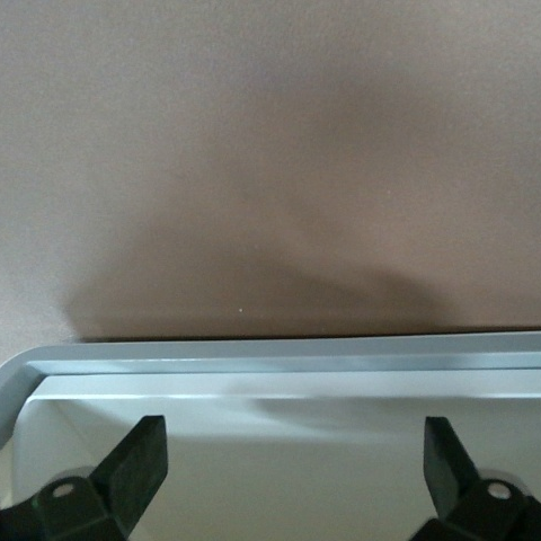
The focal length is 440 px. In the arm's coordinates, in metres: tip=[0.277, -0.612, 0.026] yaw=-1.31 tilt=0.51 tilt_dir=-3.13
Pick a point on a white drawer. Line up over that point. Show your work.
White drawer: pixel (331, 352)
Going straight down, the gripper lands at: (300, 418)
Gap right in the picture ≈ 0.010 m
Gap up in the picture ≈ 0.023 m
Picture right, in the arm's axes = (cos(yaw), sin(yaw)) = (cos(-1.31), sin(-1.31)) = (0.258, -0.966)
Picture up, in the arm's axes = (-sin(yaw), cos(yaw)) = (0.966, 0.258)
Move = gap right × picture right + gap up × picture up = 0.010 × (0.258, -0.966) + 0.023 × (0.966, 0.258) = (0.025, -0.004) m
Target = tip + move = (0.277, -0.612) + (0.025, -0.004) = (0.302, -0.616) m
Length of the move = √(0.025² + (-0.004)²) = 0.025 m
Lined up before the move (within 0.02 m)? 0.025 ≥ 0.02, so no
